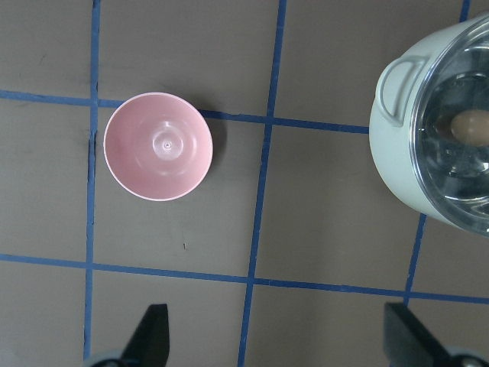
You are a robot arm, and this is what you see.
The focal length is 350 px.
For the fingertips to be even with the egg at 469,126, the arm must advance 27.7 centimetres.
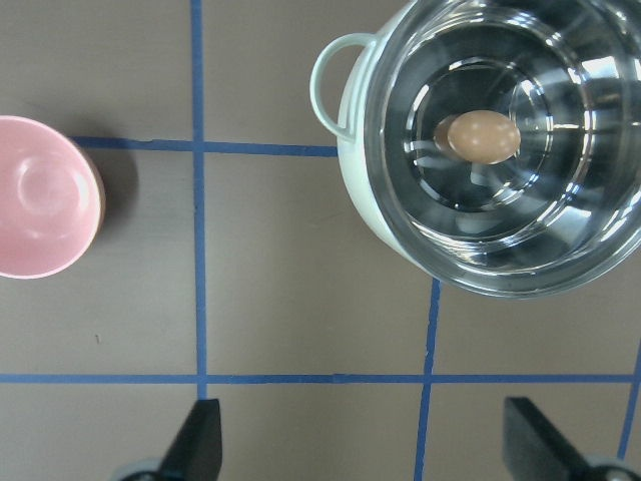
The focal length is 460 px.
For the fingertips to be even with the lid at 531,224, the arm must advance 24.1 centimetres.
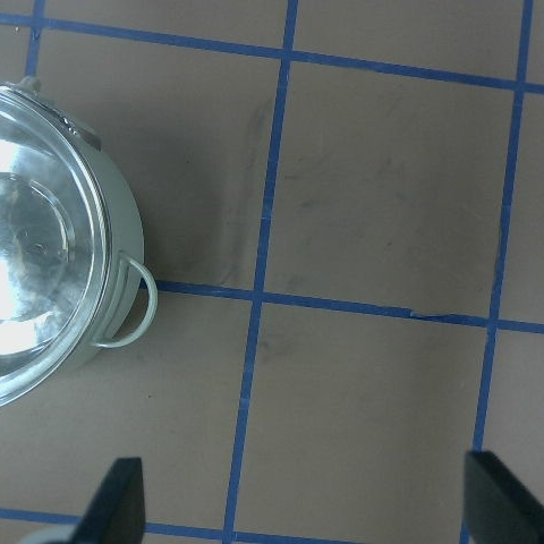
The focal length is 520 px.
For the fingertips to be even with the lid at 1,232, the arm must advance 29.3 centimetres.
